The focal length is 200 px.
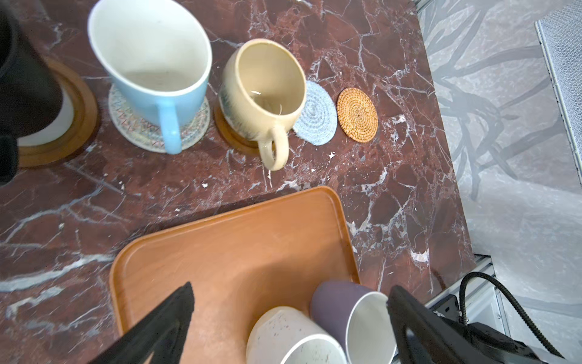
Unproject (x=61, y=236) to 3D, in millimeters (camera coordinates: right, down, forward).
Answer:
(-227, 51, 202)

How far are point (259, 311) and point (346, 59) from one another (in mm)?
454

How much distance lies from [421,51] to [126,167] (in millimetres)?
715

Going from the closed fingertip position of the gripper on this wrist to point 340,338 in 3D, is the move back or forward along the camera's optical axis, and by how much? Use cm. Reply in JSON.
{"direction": "forward", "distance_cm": 13.9}

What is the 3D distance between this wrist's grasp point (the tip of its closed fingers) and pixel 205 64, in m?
0.193

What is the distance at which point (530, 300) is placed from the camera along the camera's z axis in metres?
0.510

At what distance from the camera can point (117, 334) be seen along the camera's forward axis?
21.0cm

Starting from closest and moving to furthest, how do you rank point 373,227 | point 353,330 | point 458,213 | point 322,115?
point 353,330
point 322,115
point 373,227
point 458,213

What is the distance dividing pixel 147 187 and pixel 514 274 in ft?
2.733

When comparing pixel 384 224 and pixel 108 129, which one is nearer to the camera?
pixel 108 129

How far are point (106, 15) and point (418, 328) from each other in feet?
0.860

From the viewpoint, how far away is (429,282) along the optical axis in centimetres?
43.9

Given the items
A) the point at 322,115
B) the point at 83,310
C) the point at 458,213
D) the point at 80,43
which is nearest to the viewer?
the point at 83,310

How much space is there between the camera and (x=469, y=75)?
56.0 cm

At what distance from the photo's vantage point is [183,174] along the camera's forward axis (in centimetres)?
25.9

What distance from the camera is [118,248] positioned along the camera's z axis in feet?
0.723

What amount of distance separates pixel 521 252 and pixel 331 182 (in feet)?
1.821

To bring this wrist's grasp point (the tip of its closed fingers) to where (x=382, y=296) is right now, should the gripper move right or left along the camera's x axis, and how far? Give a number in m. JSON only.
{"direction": "right", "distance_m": 0.116}

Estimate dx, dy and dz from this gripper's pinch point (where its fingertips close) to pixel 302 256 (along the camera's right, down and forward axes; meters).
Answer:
(0.019, 0.056, 0.217)

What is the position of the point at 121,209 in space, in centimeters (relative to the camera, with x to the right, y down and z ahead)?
(-18.7, 2.9, 22.6)

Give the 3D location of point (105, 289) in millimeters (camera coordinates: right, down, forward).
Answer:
(-191, 104, 211)

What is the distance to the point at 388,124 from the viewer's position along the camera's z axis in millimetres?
455

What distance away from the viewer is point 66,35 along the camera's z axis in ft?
0.744

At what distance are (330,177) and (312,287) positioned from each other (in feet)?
0.553

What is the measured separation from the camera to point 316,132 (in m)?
0.354

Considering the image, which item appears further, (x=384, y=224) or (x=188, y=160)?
(x=384, y=224)

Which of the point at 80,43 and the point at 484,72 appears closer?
the point at 80,43
